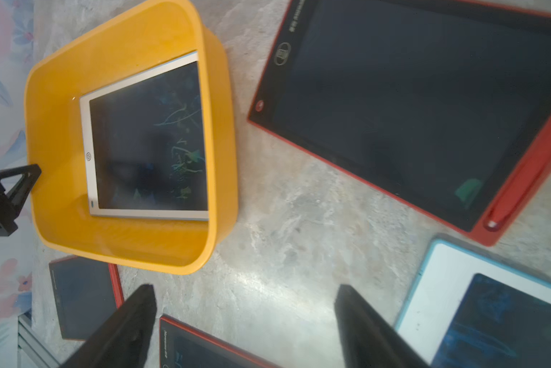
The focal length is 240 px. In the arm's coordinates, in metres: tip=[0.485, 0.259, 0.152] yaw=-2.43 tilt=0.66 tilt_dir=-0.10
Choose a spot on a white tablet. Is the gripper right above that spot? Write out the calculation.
White tablet: at (141, 116)
Going straight down, the gripper lands at: (325, 219)
Gap right in the image ≈ -0.242 m
Gap up in the image ≈ 0.102 m
Image right, in the arm's axes = (cos(yaw), sin(yaw)) = (cos(-2.43), sin(-2.43)) = (-0.757, -0.653)
Image up, in the arm's axes = (-sin(yaw), cos(yaw)) = (0.653, -0.757)
Move = gap right × image right + gap up × image up = -0.242 × (-0.757, -0.653) + 0.102 × (0.653, -0.757) = (0.250, 0.081) m
Goal = tip + move = (0.485, 0.259) + (0.250, 0.081) = (0.735, 0.340) m
Length of the move = √(0.250² + 0.081²) = 0.263 m
Lined up (within 0.02 m)? 0.263 ≥ 0.02, so no
